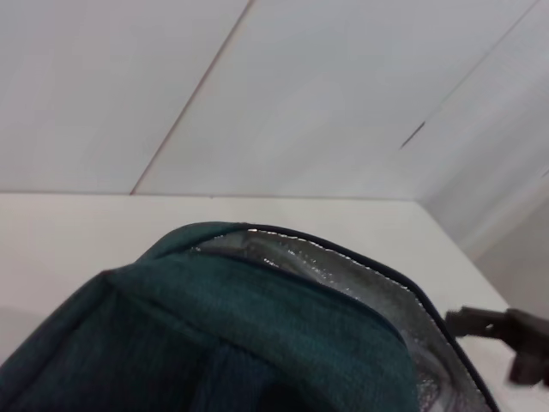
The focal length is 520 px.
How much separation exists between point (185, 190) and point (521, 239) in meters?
1.345

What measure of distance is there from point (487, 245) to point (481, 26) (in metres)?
1.101

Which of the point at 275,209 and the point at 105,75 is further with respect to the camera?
the point at 275,209

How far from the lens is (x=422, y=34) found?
1.673ft

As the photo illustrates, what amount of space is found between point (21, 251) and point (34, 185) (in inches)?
2.47

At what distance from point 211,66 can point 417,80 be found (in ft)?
0.892

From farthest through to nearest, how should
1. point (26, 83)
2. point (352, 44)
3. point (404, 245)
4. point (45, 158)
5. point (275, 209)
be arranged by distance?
point (404, 245)
point (275, 209)
point (352, 44)
point (45, 158)
point (26, 83)

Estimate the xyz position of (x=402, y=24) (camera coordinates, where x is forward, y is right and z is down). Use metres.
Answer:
(0.482, 0.122, -0.168)

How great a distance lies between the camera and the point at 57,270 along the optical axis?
376 mm

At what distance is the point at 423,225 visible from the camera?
862mm

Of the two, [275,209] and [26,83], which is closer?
[26,83]

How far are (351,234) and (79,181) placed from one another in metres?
0.375

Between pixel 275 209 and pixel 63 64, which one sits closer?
pixel 63 64

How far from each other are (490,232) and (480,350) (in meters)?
0.780

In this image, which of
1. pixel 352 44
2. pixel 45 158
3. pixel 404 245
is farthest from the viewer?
pixel 404 245

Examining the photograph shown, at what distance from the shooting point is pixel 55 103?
35.6 centimetres

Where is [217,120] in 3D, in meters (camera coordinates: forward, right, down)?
(0.457, -0.045, -0.077)

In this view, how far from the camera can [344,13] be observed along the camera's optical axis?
1.408ft

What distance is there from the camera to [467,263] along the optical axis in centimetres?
86.4

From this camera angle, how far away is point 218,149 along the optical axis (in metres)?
0.491

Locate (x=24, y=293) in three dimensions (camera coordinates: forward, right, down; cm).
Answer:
(34.7, -16.1, 5.6)

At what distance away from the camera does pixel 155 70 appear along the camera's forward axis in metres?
0.377

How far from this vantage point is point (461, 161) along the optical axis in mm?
855
